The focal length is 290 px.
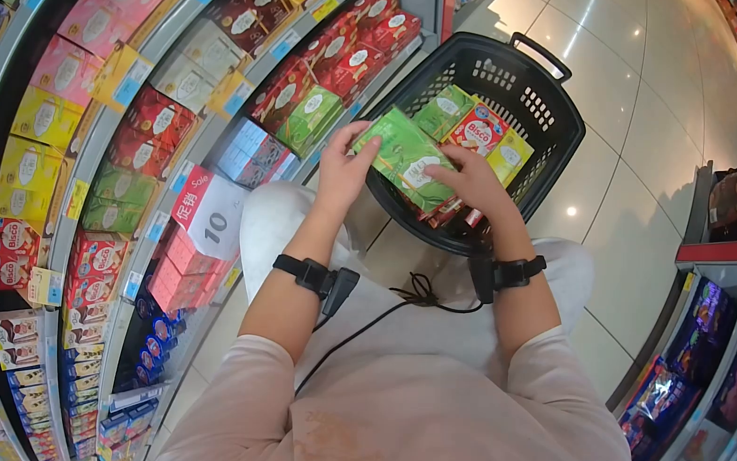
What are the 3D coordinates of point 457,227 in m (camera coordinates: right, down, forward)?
(0.269, -0.009, 0.846)

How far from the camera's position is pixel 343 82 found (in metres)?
0.80

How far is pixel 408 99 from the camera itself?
23.08 inches

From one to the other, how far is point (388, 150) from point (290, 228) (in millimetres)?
177

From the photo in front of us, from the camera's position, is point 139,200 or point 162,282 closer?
point 139,200

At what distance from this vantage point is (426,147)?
38.1cm

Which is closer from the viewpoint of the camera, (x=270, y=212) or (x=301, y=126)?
(x=270, y=212)

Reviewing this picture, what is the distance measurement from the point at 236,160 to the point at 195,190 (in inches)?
5.15

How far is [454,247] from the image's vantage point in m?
0.52

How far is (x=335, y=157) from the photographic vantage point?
0.37m

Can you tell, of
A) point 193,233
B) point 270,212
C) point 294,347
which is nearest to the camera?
point 294,347

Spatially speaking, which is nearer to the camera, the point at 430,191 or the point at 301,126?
the point at 430,191

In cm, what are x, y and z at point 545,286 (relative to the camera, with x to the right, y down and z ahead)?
(25.1, 7.6, 35.0)

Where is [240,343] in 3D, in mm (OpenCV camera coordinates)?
(-155, 135, 308)

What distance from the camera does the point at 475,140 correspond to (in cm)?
66.2

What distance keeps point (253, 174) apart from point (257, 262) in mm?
405

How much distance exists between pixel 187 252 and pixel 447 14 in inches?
43.34

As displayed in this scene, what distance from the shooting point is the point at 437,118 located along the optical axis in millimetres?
648

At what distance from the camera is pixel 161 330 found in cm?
83.3

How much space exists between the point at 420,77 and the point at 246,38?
0.39 metres

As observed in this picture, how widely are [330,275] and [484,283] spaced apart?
21.8 centimetres

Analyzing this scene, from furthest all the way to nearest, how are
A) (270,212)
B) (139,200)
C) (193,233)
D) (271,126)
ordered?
(271,126), (193,233), (139,200), (270,212)

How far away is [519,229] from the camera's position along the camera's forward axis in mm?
367
